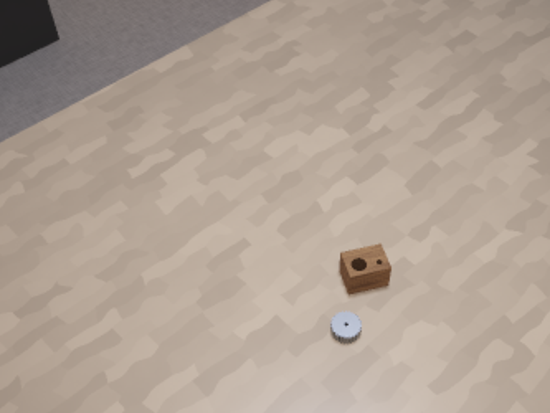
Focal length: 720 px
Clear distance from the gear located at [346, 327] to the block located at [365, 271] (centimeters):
3.9
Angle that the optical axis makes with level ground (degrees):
49
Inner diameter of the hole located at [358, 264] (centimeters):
2.3
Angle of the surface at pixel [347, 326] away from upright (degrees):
89
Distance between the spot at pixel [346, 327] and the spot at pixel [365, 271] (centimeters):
8.8
